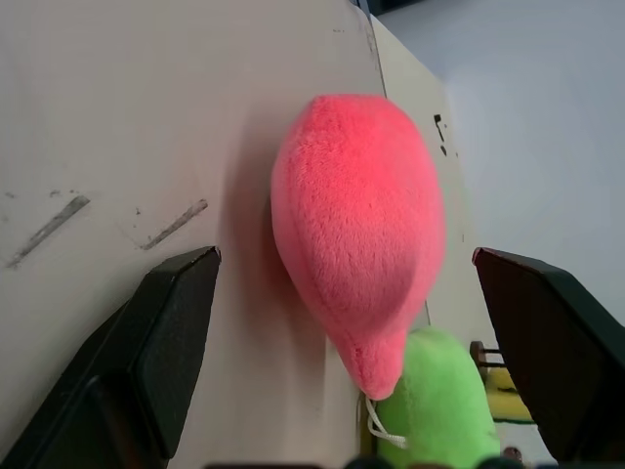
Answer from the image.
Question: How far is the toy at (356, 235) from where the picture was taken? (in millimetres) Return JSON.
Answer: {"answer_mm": 103}

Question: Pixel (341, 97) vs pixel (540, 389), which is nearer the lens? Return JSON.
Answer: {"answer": "pixel (540, 389)"}

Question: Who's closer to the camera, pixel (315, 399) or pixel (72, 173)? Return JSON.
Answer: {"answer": "pixel (72, 173)"}

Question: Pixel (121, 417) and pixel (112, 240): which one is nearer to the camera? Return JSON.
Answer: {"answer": "pixel (121, 417)"}

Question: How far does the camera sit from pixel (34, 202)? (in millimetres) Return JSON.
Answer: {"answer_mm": 75}

